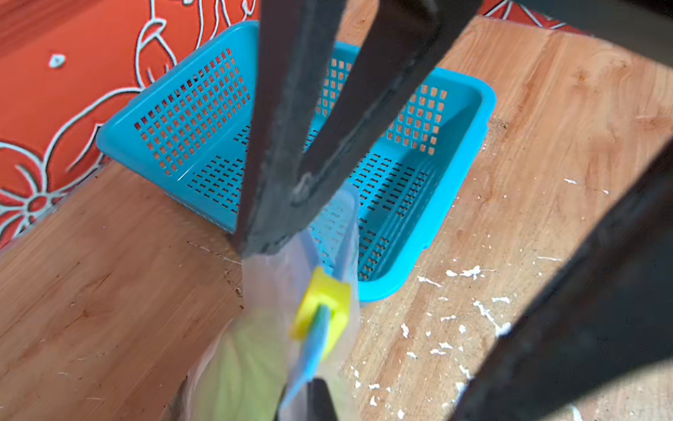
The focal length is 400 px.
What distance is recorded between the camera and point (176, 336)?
386mm

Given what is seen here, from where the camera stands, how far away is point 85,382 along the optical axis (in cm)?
36.4

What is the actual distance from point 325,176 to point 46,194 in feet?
1.845

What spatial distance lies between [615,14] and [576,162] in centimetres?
46.1

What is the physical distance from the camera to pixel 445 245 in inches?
16.94

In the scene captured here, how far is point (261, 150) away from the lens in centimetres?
7.1

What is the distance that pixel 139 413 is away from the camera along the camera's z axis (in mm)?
349

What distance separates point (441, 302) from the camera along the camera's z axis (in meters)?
0.396

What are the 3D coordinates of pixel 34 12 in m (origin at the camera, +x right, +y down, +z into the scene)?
(-0.345, -0.210, 0.408)

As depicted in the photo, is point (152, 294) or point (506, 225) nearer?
point (152, 294)

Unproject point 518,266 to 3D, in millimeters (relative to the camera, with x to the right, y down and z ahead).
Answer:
(174, 49, 413)

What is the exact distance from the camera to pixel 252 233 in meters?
0.078

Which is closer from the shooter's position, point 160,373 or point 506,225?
point 160,373

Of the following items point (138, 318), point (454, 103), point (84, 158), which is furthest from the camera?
point (84, 158)

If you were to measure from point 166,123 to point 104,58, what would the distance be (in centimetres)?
14.3

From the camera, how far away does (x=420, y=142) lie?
482mm

